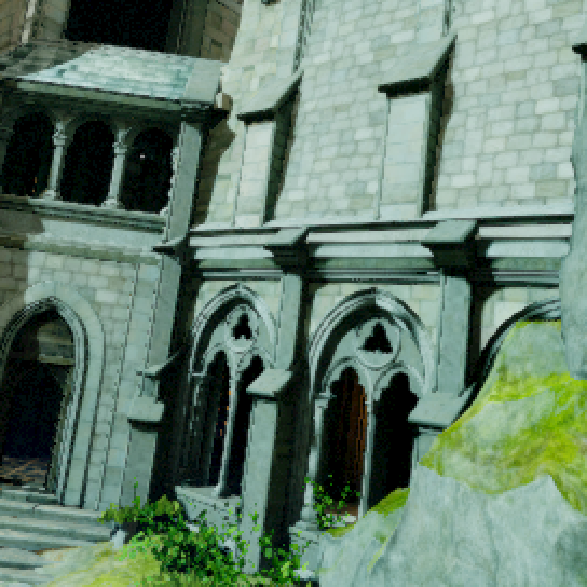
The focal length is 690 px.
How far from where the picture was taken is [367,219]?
11559 millimetres

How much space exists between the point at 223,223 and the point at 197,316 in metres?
1.99

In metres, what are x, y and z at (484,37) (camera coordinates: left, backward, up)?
(-3.13, -11.08, 4.25)

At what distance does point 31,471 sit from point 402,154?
11334mm

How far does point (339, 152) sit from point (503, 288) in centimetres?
412

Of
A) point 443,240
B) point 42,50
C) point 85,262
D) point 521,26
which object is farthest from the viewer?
point 42,50

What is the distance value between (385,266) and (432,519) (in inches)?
165

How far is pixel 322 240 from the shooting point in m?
12.0

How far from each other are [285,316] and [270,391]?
1.41 m

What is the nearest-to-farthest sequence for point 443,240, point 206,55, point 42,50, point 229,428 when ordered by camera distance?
1. point 443,240
2. point 229,428
3. point 42,50
4. point 206,55

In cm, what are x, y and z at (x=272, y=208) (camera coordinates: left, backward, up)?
(41, -1325, 171)

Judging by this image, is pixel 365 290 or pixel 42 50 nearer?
pixel 365 290

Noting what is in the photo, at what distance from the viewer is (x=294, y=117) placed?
1355cm

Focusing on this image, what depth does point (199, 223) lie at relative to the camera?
14663 millimetres

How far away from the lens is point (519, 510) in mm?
7399

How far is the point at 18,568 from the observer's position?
12136 millimetres

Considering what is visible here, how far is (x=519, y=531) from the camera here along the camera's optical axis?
735cm

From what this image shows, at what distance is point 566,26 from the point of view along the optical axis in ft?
33.4

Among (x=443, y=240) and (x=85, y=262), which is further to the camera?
(x=85, y=262)

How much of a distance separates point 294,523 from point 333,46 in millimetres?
8845

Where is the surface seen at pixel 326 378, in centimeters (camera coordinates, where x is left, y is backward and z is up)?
(-56, -1225, -141)

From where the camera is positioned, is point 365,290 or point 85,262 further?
point 85,262

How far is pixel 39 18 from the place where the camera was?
53.1 feet
